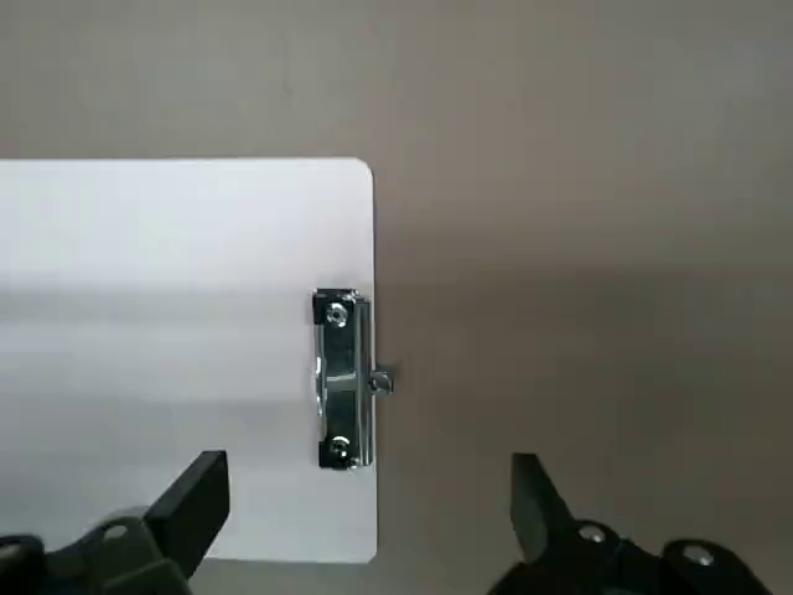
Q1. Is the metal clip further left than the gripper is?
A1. Yes.

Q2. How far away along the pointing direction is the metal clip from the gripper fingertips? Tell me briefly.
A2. 0.094 meters more.

